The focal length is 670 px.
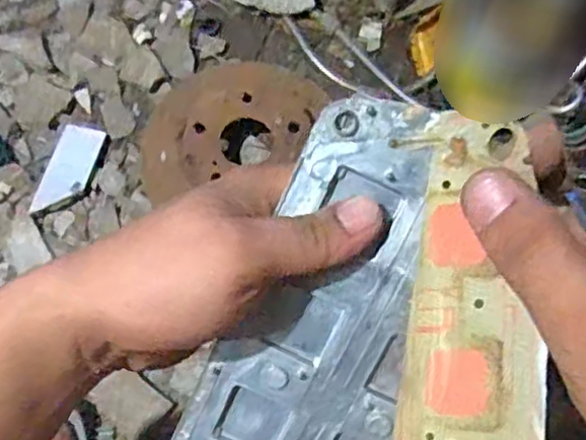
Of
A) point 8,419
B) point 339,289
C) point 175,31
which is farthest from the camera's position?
point 175,31

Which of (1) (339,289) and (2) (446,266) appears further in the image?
(1) (339,289)

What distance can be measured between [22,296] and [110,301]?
0.03 metres

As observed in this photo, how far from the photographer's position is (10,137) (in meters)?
0.83

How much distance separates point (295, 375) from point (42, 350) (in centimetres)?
9.7

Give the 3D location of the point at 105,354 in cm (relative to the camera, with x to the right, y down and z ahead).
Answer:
(-6.9, 5.0, 23.9)

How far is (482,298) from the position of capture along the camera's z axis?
0.21m

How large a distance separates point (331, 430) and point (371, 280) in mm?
65

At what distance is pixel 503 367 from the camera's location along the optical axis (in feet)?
0.67

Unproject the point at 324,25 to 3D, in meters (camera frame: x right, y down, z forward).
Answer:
(0.040, -0.243, 0.908)

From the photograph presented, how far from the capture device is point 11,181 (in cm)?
81.7

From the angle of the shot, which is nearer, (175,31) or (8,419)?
(8,419)

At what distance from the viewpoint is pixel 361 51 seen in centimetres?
90.1

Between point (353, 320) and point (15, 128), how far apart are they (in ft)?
2.28

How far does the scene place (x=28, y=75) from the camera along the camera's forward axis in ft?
2.85

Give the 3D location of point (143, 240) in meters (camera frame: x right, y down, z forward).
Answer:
(-0.051, 0.008, 0.227)

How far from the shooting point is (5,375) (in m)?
0.22

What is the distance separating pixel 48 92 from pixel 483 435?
2.568 ft

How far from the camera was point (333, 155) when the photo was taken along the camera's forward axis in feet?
0.81

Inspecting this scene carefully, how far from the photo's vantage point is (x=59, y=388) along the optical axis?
0.23m

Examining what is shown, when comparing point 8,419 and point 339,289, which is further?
point 339,289

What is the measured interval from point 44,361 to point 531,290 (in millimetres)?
158

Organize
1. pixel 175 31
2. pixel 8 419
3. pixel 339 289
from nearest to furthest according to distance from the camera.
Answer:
pixel 8 419, pixel 339 289, pixel 175 31
